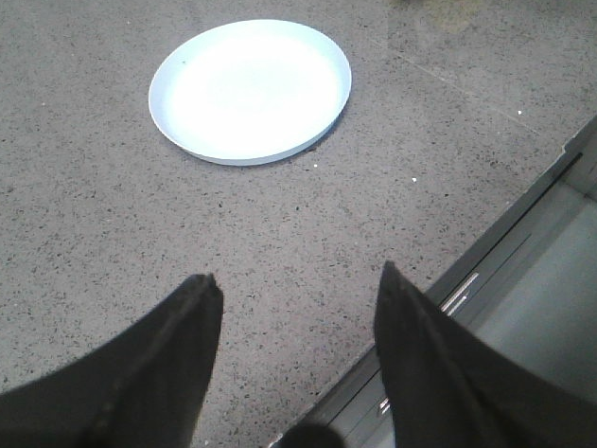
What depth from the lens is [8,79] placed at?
18.69 inches

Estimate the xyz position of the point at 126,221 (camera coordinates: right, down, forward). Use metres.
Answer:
(-0.135, -0.002, 0.366)

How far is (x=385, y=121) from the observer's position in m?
0.402

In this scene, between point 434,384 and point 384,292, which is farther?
point 384,292

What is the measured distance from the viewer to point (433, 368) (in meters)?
0.088

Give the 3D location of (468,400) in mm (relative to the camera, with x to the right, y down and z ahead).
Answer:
(27, 27, 74)

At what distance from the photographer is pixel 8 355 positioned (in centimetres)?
31.5

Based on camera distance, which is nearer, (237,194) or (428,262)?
(428,262)

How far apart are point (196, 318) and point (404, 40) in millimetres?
431

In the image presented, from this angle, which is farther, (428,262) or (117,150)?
(117,150)

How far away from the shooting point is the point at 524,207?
1.227 ft

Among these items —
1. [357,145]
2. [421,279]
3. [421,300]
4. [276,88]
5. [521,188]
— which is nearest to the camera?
[421,300]

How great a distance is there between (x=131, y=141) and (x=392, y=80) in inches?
9.65

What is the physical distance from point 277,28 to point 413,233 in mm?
256

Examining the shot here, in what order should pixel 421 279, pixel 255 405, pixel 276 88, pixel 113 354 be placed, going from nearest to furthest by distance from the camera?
pixel 113 354 → pixel 255 405 → pixel 421 279 → pixel 276 88

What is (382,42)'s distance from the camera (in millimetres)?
460

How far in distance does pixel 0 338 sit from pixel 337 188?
0.854 feet

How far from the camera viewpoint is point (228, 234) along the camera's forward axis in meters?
0.352

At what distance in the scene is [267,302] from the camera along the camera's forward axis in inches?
12.63

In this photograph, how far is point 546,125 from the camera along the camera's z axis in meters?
0.386

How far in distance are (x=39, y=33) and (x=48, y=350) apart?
37.9 centimetres

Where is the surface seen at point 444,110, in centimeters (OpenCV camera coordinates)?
(12.8, -10.0, 40.4)

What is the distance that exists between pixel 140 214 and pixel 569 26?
17.37 inches
